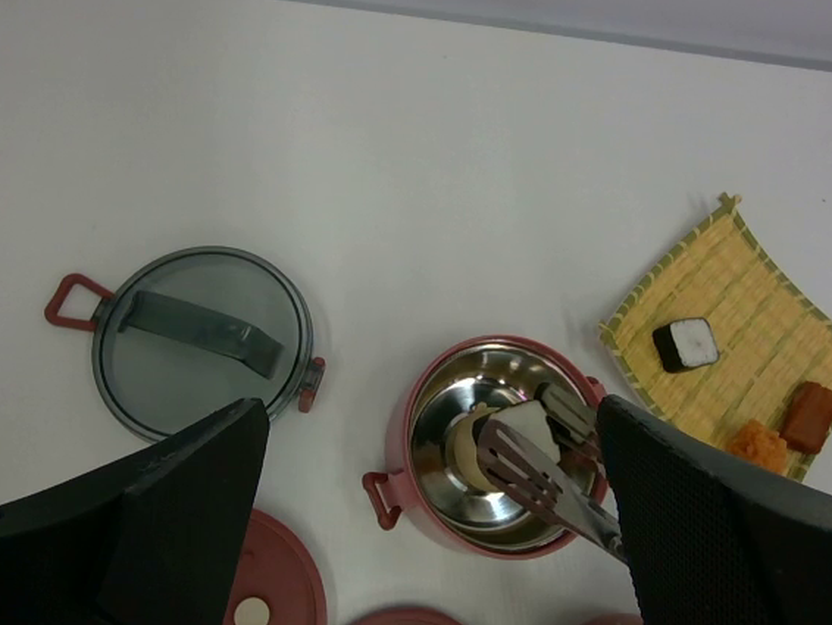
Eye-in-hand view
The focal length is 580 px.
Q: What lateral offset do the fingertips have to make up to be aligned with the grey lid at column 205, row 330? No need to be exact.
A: left by 135 mm
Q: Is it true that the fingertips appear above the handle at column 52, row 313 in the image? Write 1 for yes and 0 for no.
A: 0
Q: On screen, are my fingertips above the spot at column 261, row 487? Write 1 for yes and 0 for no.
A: 1
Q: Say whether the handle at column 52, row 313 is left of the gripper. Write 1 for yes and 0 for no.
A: 1
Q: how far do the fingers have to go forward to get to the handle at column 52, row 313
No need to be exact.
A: 177 mm
